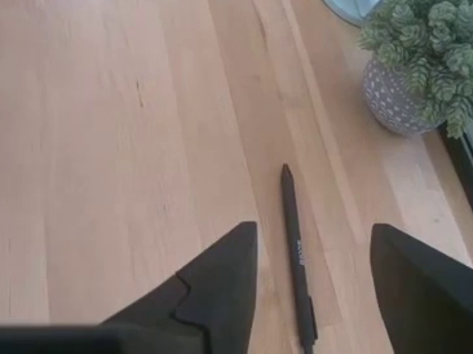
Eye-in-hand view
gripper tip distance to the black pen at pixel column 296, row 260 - 7.8 inches
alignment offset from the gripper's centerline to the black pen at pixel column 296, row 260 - right 0.1 inches / down 4.2 inches
